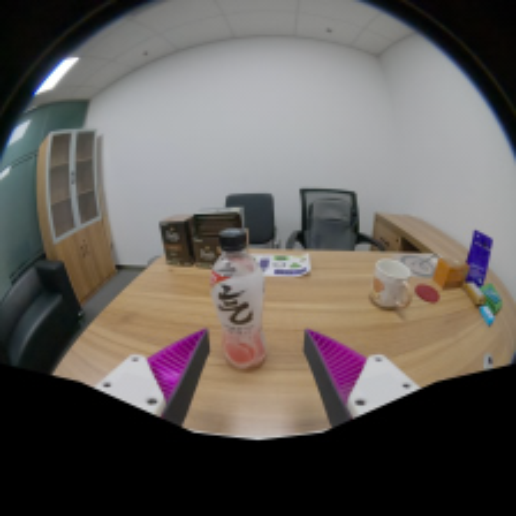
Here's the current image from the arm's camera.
By the rule that equal-sized things look smaller with distance, which of two equal-sized objects at these positions would seem smallest, the bottle located at <238, 282> or the cup? Format: JSON
Answer:
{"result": "the cup"}
Suppose someone pokes the cup so it slides right in the picture; does it go away from the centre or toward the centre of the frame? Format: JSON
Answer:
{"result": "away from the centre"}
If you widened the canvas to add room next to the cup on the side away from the bottle located at <238, 282>, which edge would you extend, right or left? Format: JSON
Answer:
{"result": "right"}
To bring the camera into contact with one of the cup or the bottle located at <238, 282>, which needs more travel? Format: JSON
Answer:
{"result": "the cup"}
